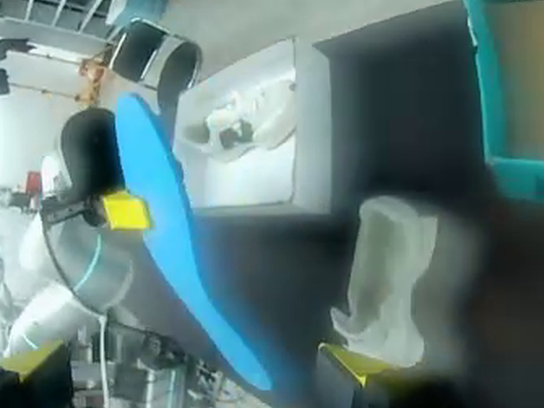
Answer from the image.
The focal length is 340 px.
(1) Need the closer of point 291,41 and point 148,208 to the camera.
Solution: point 148,208
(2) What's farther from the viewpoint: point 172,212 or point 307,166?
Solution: point 307,166
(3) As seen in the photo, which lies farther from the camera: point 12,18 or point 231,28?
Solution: point 12,18
